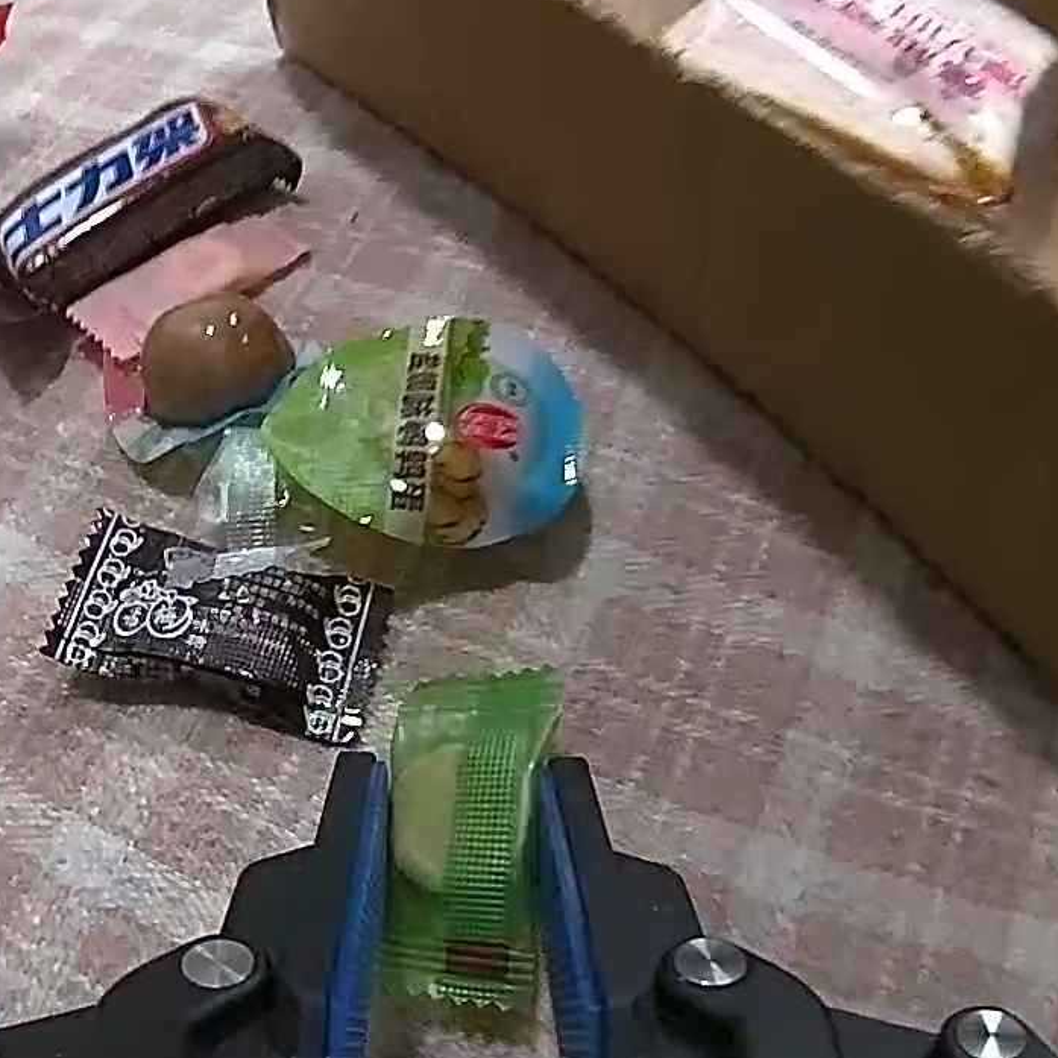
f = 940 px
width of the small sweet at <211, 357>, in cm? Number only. 2.7
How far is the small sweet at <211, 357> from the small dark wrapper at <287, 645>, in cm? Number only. 5.5
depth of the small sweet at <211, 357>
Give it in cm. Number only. 16.0
